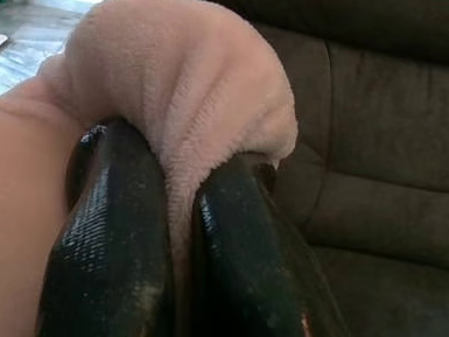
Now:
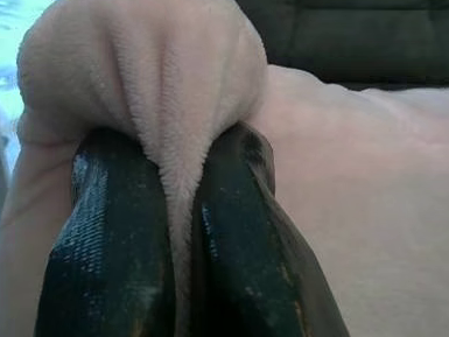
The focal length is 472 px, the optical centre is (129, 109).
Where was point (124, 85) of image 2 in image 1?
moved
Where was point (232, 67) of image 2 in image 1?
moved
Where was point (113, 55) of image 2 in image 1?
moved
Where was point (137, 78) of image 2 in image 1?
moved
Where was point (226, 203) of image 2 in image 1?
on the gripper
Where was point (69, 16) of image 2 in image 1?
moved
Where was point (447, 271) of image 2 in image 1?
out of view
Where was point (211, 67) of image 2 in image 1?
moved
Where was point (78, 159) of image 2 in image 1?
on the gripper
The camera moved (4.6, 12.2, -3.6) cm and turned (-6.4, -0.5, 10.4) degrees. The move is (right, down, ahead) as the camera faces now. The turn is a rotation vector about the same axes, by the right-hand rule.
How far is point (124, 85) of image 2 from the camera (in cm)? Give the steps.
Match in image 1: it moved, so can't triangulate
Estimated depth ~ 7.7 cm
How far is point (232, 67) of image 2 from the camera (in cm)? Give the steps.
Match in image 1: it moved, so can't triangulate
Estimated depth ~ 8.6 cm
